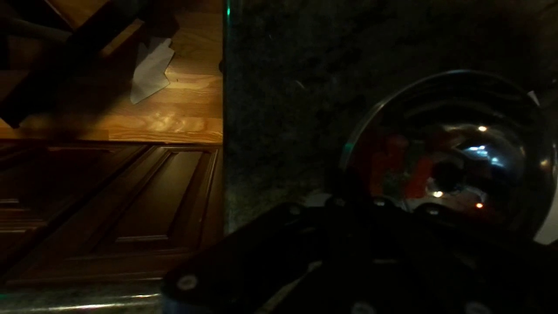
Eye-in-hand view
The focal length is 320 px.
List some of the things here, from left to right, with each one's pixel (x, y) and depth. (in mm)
1. brown wooden cabinet: [84, 213]; 546 mm
2. white paper piece: [149, 77]; 1134 mm
3. shiny metal bowl: [476, 145]; 196 mm

